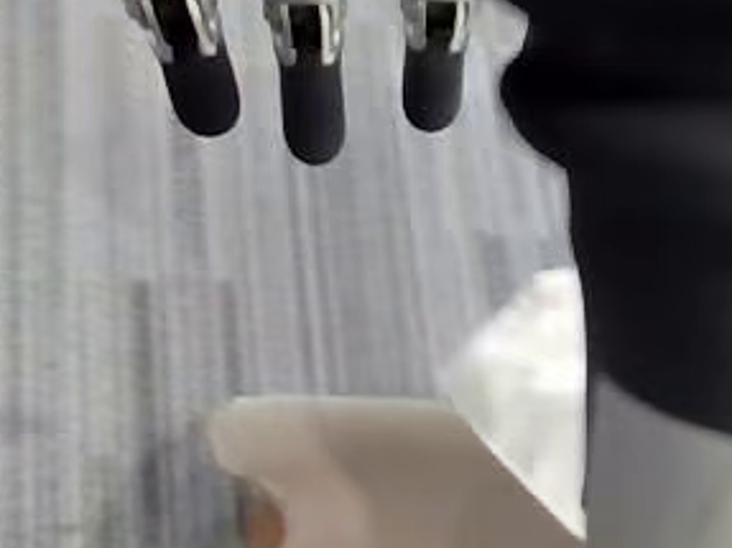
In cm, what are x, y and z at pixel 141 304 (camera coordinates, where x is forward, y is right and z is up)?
(61.6, -18.0, -2.4)

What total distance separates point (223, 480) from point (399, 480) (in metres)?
0.280

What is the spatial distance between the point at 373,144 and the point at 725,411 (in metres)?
0.707

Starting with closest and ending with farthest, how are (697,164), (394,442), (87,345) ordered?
(697,164)
(394,442)
(87,345)

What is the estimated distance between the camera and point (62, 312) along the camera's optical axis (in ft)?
1.930

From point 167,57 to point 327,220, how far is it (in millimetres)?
572

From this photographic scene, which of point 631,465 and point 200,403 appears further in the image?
point 200,403

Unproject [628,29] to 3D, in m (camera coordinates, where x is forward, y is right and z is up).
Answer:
(0.059, 0.020, 0.019)

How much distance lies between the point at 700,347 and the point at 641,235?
0.43 inches

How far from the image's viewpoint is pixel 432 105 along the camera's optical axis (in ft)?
0.557

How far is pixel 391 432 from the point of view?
1.228 ft

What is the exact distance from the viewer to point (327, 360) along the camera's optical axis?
67.6 centimetres

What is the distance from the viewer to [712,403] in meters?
0.067

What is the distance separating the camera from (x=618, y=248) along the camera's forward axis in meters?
0.065

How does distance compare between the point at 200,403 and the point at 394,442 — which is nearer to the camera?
the point at 394,442

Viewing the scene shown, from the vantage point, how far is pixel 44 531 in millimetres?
543

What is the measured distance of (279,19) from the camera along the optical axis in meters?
0.143

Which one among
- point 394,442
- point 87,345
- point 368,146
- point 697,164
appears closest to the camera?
point 697,164

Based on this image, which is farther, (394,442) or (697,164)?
(394,442)

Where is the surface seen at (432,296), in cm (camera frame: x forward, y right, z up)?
(74.1, 6.3, -2.1)

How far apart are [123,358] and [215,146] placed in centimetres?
20.5

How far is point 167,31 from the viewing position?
5.33 inches
